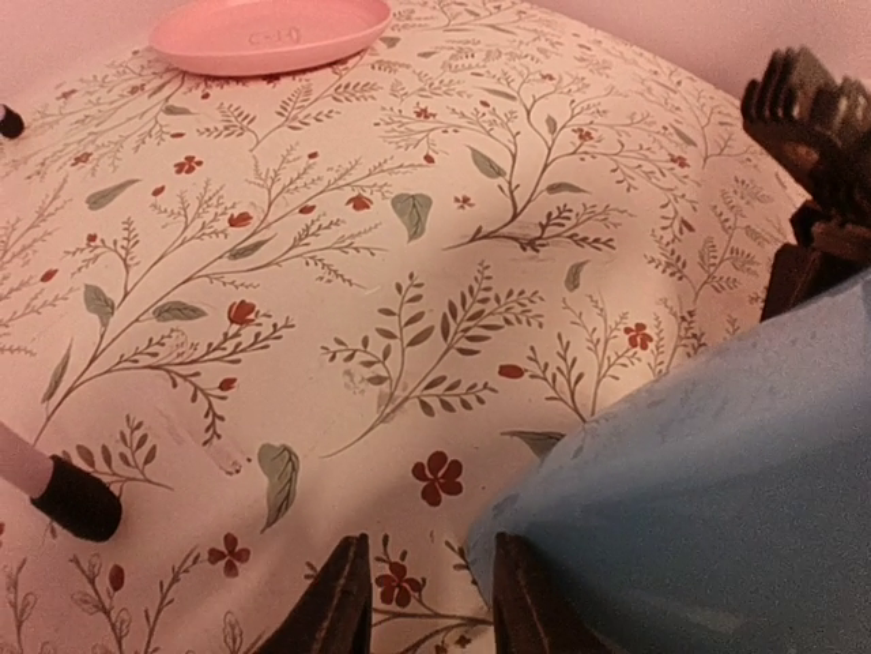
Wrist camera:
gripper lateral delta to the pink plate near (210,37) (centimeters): left 18.6
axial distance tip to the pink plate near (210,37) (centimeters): 31.7
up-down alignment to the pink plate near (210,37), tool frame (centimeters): up 16.8
